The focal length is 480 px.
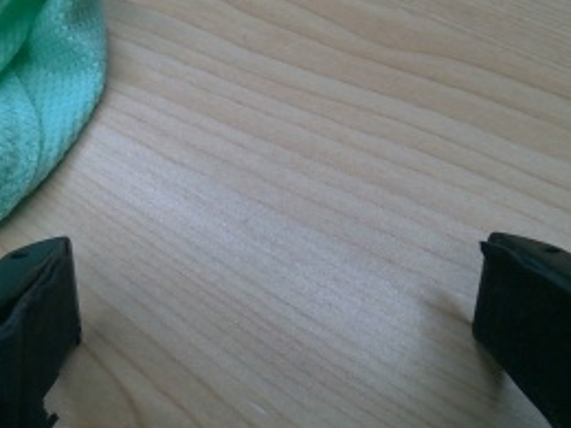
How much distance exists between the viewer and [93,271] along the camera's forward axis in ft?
0.359

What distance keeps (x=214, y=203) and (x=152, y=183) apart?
0.057 feet

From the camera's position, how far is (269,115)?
13.5cm

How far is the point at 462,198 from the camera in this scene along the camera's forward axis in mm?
127

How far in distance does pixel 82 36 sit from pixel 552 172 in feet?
0.430

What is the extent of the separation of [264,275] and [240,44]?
0.075 metres

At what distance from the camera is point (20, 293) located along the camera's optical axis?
67 mm

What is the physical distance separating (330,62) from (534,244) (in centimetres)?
8.4

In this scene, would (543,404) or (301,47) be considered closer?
(543,404)

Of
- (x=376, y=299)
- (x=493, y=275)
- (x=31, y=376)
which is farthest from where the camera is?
(x=376, y=299)

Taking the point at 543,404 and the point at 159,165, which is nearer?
the point at 543,404

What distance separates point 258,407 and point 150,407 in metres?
0.023

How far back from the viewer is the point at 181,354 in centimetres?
10.2

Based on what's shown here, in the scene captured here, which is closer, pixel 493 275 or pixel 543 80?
pixel 493 275

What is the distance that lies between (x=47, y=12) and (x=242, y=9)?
60 mm

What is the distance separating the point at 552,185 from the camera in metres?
0.131

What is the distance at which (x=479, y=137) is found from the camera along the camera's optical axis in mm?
137

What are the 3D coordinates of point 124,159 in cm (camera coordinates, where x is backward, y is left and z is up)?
(-12.5, 4.3, 1.5)

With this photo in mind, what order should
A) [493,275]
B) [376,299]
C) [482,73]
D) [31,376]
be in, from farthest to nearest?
[482,73], [376,299], [493,275], [31,376]

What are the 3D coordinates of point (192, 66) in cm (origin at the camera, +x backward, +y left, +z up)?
(-14.2, 2.8, 4.4)

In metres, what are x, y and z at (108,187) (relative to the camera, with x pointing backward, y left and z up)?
(-0.120, 0.046, 0.007)

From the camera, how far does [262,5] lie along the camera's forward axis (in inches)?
6.15

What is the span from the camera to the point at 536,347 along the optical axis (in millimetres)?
78
